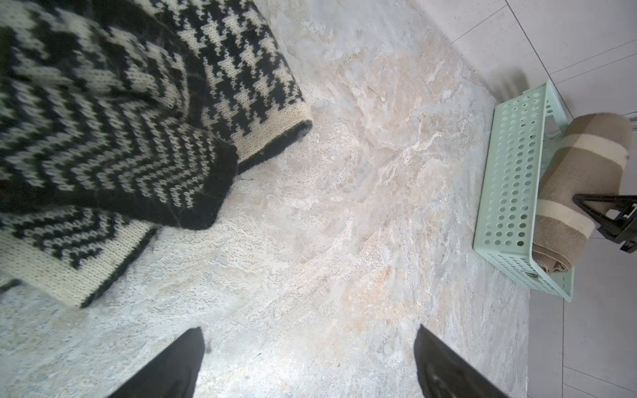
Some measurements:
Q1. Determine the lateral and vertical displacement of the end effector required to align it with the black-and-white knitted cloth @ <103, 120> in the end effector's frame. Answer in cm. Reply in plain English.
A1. In the end effector's frame, pointing the fingers straight at the black-and-white knitted cloth @ <103, 120> calls for a shift of 9.7 cm left and 7.5 cm up.

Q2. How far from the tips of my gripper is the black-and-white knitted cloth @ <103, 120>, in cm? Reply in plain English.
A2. Measured from the fingertips, the black-and-white knitted cloth @ <103, 120> is 13.1 cm away.

